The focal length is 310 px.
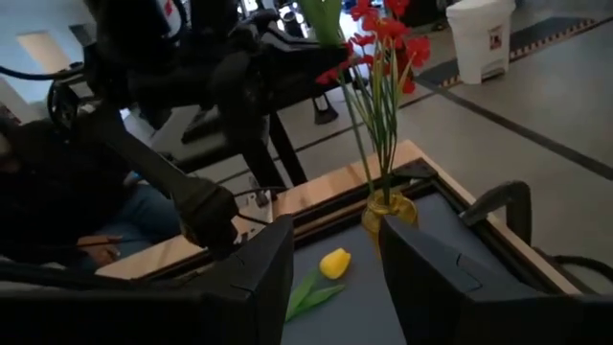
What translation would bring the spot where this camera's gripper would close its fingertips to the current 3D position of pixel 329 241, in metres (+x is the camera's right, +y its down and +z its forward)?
(0.021, 0.093, 0.403)

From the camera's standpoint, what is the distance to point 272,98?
0.927 feet

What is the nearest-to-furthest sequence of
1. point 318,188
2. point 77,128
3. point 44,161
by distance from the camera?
point 77,128 → point 318,188 → point 44,161

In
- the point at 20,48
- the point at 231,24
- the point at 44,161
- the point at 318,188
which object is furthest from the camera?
the point at 20,48

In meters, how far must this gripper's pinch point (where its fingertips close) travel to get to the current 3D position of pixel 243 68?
0.173

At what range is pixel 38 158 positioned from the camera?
1200 millimetres

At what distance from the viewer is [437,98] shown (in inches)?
101.18

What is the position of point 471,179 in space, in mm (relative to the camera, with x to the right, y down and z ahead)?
(884, 31, 1692)

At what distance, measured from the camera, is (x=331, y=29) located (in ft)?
0.894

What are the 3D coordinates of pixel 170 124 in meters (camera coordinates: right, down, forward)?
(-0.530, -0.189, 1.177)

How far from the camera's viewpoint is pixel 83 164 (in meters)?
1.304

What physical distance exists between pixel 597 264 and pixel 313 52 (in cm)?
142.2

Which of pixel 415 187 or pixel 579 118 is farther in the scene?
pixel 579 118

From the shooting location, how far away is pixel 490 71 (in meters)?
2.467

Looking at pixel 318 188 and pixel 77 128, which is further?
pixel 318 188

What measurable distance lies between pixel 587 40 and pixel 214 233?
3277 mm

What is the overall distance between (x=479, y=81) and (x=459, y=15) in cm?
54.8

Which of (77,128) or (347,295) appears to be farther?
(77,128)

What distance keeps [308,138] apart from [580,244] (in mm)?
1982

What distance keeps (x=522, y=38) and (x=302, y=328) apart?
3.539m

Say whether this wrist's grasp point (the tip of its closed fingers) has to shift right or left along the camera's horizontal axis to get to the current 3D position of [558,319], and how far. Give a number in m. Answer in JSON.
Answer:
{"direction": "right", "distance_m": 0.022}

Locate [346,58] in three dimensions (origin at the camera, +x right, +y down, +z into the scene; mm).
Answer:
(33, -105, 285)

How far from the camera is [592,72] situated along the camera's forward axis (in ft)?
6.860

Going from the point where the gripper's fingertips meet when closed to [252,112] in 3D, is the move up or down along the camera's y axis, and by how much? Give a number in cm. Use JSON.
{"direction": "up", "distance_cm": 6.5}

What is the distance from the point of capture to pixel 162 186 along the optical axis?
0.475 meters

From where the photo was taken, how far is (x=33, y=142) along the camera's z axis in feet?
3.950

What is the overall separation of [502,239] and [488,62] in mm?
2529
